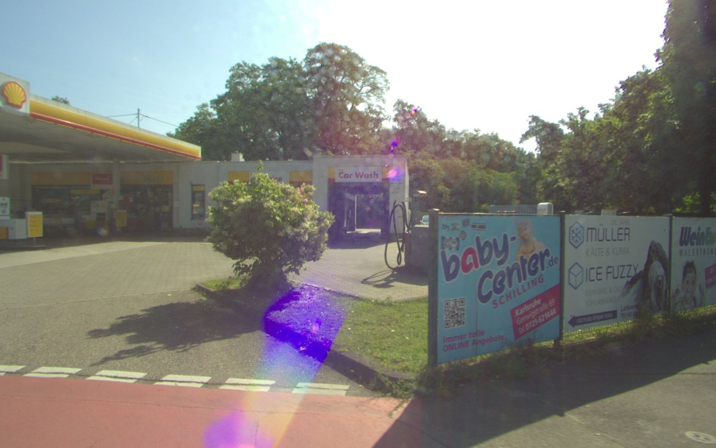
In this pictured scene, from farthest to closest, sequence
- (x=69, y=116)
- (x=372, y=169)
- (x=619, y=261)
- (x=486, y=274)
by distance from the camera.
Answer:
1. (x=372, y=169)
2. (x=69, y=116)
3. (x=619, y=261)
4. (x=486, y=274)

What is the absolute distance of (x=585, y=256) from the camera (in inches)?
202

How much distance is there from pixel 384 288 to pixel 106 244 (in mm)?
16153

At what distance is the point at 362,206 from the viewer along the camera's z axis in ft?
156

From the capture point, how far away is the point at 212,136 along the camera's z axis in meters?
67.2

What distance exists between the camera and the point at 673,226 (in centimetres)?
614

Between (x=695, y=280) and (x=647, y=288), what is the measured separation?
4.61 ft

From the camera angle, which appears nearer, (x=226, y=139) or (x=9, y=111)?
(x=9, y=111)

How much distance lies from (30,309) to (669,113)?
699 inches

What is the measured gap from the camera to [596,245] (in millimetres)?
5231

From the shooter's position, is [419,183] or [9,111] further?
[419,183]

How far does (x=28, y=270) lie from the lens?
11.8m

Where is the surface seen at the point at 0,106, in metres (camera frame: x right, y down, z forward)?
(-11.81, -3.72, 13.49)

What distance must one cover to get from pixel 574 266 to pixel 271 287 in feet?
17.0

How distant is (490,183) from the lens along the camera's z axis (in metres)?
75.3

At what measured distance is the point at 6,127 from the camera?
16697 mm

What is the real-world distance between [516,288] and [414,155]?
66.5 metres

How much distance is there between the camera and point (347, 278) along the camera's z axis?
34.2 feet

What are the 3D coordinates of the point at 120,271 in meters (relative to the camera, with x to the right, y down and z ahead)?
(-6.91, 1.31, 11.93)

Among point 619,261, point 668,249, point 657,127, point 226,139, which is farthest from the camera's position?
point 226,139

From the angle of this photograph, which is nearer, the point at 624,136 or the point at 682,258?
the point at 682,258

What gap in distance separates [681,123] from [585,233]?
10661 millimetres

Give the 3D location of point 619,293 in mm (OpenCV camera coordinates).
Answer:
(3443, 884, 5513)
